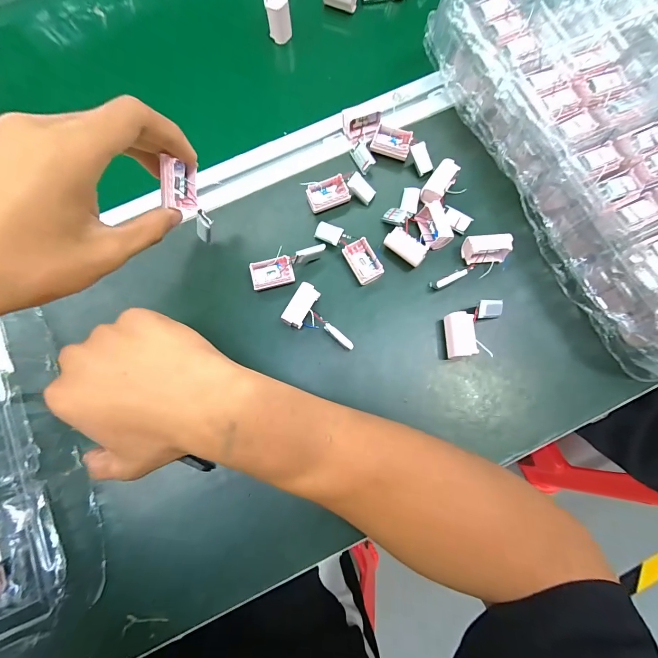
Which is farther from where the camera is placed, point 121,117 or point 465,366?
point 465,366

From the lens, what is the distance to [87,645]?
23.6cm

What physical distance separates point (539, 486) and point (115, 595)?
1.038 m

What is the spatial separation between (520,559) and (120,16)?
709mm

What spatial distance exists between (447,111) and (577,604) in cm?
37.7

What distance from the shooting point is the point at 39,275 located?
0.547 feet

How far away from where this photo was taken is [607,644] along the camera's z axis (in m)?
0.175

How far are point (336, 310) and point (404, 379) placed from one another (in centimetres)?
7.8

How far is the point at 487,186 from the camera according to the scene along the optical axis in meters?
0.302

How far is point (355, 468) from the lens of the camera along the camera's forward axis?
191 mm

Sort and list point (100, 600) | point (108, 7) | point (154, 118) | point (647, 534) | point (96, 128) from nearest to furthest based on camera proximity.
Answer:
1. point (96, 128)
2. point (154, 118)
3. point (100, 600)
4. point (108, 7)
5. point (647, 534)

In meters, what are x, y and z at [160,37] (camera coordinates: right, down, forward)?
(-0.246, -0.426, 0.496)

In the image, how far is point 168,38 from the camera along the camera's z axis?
0.503 meters

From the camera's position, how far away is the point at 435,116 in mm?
316

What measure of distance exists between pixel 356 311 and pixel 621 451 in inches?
15.73

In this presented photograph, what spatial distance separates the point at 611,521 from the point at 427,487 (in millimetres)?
1412

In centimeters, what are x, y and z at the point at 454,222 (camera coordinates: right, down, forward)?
(10.6, -9.0, 28.8)

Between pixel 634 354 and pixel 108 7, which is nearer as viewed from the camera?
pixel 634 354

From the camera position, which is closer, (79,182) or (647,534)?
(79,182)

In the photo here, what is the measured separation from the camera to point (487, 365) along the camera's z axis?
275 millimetres

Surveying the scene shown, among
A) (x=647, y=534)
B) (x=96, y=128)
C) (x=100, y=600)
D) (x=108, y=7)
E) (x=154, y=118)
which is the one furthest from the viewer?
(x=647, y=534)

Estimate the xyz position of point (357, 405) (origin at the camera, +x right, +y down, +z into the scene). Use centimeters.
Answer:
(2.2, 6.0, 26.8)

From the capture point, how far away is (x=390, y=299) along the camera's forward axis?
0.284m
